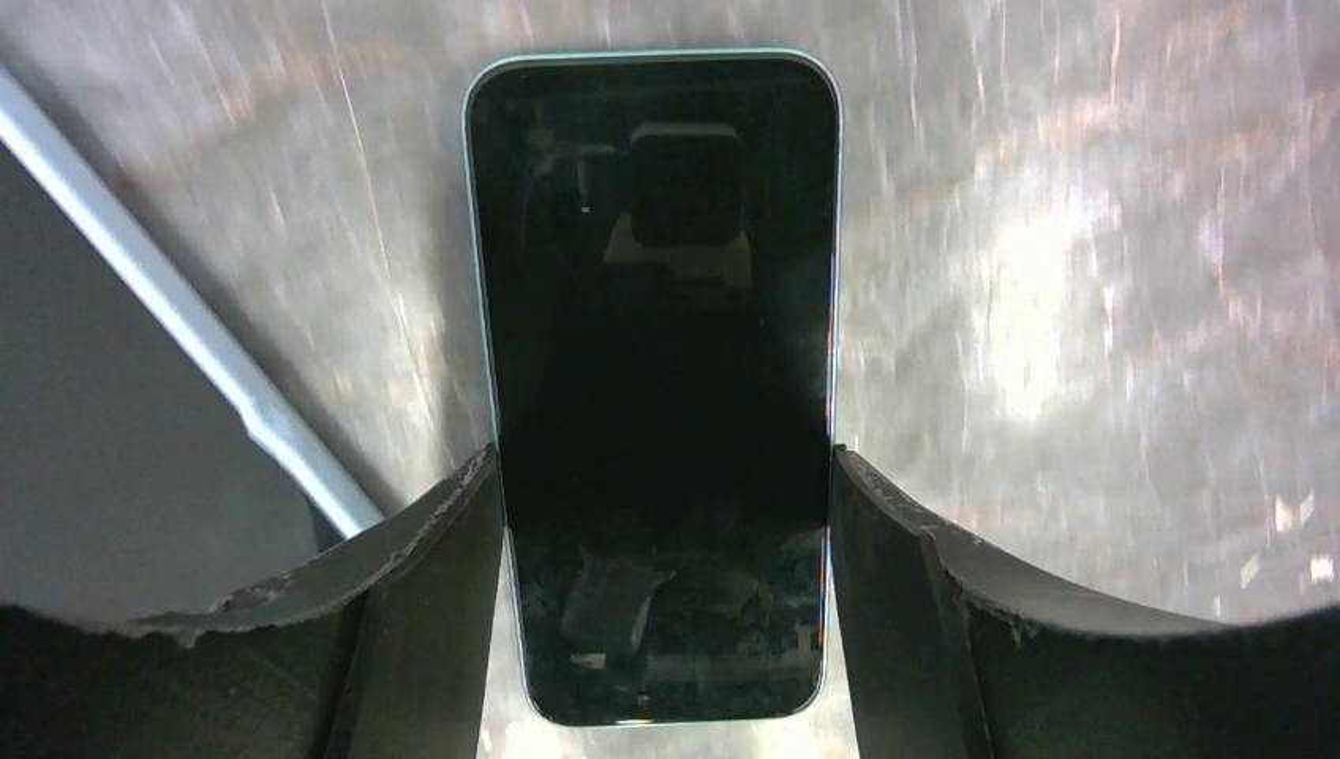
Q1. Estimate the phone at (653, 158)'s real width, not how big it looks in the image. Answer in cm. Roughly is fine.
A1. 7

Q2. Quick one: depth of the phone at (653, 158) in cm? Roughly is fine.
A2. 13

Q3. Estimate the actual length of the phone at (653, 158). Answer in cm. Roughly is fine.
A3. 14

